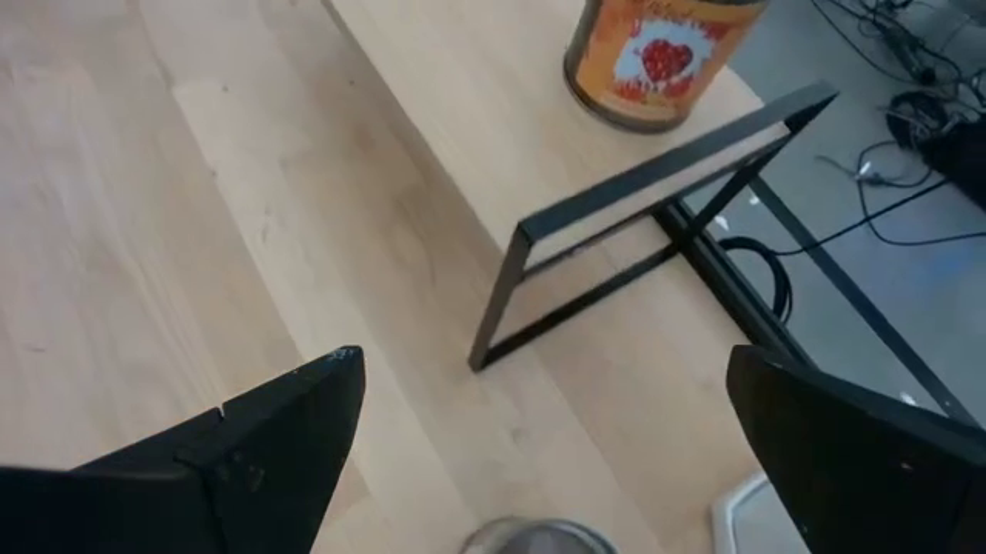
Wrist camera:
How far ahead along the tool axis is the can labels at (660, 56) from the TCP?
Approx. 0.148 meters
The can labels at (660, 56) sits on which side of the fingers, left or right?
Right
